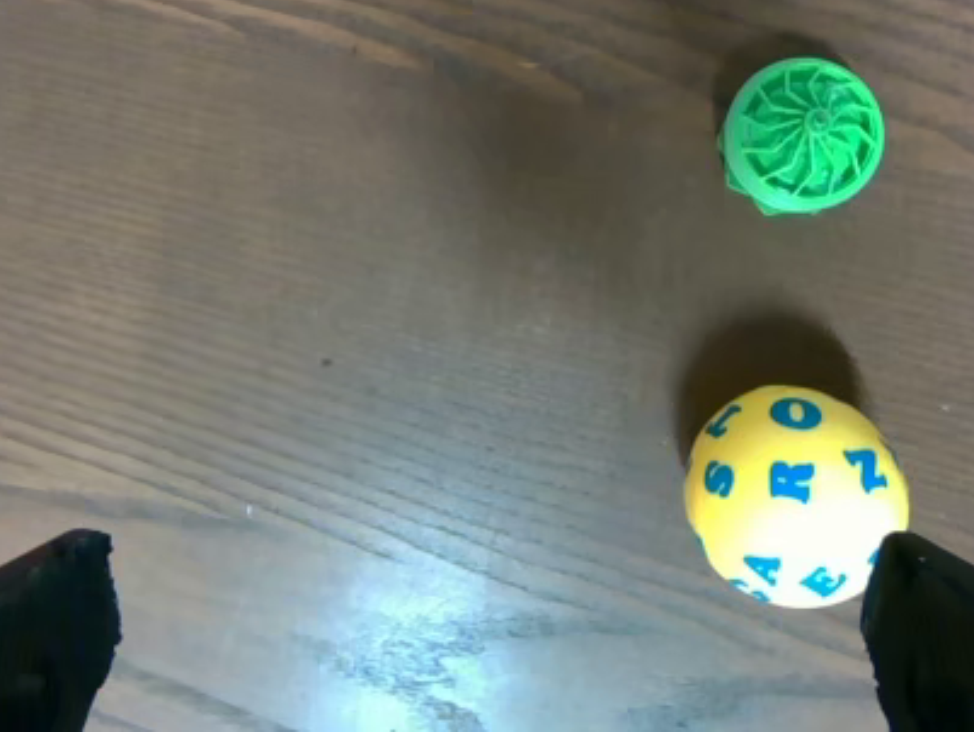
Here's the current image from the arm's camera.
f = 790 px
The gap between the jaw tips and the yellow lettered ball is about 153 mm.
